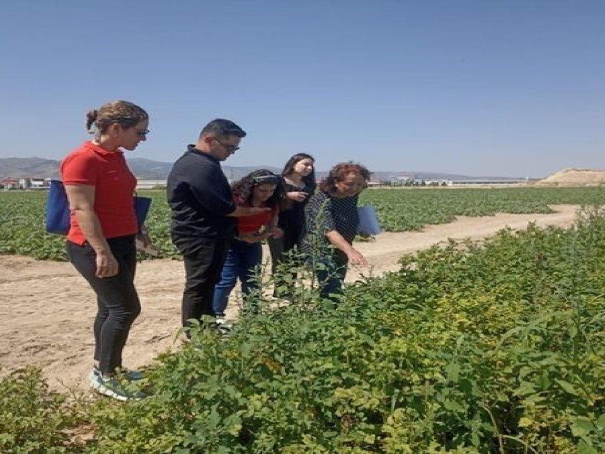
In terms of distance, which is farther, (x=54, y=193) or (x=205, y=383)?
(x=54, y=193)

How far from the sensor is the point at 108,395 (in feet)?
10.2

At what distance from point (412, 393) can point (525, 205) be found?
28.3m

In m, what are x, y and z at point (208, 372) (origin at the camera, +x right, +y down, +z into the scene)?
(-0.46, 0.71, 2.17)

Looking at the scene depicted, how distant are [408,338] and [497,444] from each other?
661 mm

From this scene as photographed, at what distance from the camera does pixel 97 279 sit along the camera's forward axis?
2943 millimetres

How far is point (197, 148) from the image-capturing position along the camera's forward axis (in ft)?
11.5

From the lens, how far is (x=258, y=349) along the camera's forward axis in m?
2.31

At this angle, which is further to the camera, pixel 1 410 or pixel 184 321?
pixel 184 321

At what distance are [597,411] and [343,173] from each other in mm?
2533

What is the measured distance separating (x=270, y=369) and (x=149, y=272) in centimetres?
625

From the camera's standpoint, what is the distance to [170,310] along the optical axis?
5.79m

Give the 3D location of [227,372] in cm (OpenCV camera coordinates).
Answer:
(-36, 70, 214)

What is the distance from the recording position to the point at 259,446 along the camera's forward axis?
1815 mm

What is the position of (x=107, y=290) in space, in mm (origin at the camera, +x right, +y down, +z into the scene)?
(-1311, 426, 2986)

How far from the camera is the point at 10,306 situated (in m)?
5.80

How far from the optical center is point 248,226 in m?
4.04

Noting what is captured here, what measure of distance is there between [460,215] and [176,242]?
19.7 metres

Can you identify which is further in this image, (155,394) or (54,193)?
(54,193)

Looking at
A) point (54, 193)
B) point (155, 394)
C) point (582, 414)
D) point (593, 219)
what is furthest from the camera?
point (593, 219)

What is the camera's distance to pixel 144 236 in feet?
12.4

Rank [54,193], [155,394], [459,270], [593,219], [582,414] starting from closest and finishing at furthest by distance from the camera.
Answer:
[582,414] < [155,394] < [54,193] < [459,270] < [593,219]

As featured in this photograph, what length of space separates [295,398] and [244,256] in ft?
7.64
